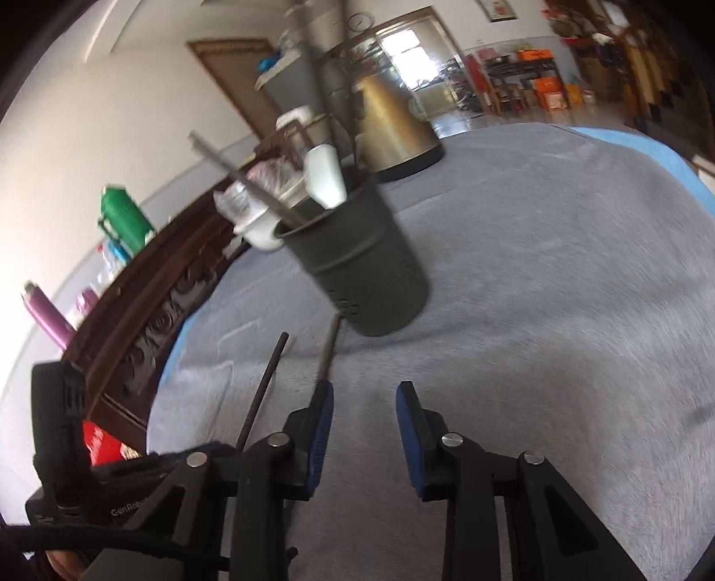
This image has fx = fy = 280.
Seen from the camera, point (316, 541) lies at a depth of 11 centimeters.
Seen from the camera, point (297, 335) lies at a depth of 26 centimeters.
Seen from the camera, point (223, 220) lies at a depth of 63 centimeters.
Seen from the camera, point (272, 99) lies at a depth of 208 centimeters.
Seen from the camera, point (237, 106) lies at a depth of 175 centimeters.
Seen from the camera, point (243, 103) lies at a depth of 180 centimeters.
